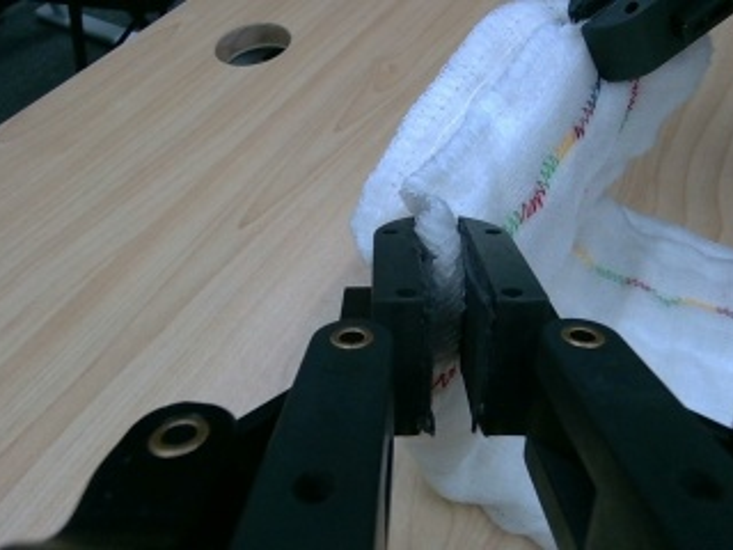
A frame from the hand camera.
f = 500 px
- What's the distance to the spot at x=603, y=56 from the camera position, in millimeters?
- around 115 mm
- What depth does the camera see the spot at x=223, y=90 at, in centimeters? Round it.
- around 30 cm
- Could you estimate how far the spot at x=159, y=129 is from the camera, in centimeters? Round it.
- around 29 cm
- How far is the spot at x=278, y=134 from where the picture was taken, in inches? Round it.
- around 11 in
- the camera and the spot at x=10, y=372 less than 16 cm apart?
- no
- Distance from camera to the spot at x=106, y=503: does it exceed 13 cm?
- no
